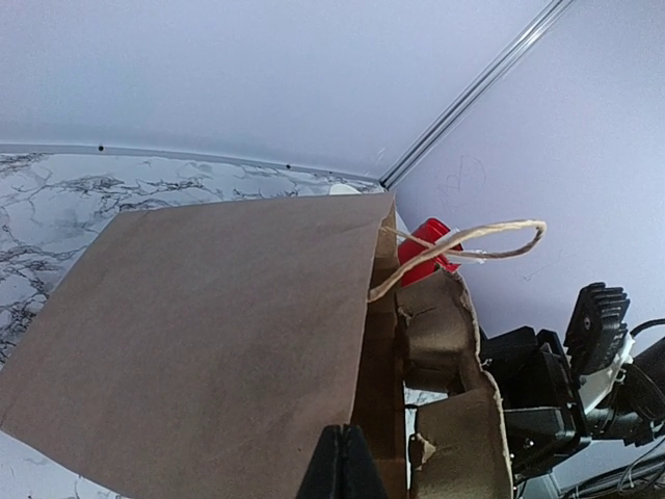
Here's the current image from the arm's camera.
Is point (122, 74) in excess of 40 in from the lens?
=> No
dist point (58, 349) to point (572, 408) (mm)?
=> Looks like 308 mm.
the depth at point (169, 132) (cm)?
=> 55.2 cm from the camera.
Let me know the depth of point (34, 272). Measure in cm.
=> Looks like 32.1 cm.
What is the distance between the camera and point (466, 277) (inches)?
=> Depth: 33.8 in.
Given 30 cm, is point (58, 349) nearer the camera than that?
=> Yes
